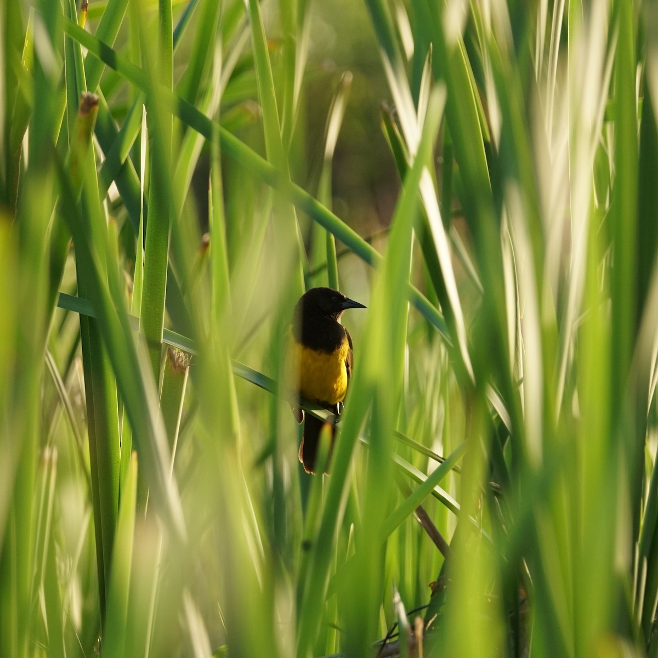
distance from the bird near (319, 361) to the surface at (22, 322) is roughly 43.4 cm
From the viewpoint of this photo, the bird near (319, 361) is 86.3 cm away.
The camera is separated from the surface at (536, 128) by 48.4 cm.
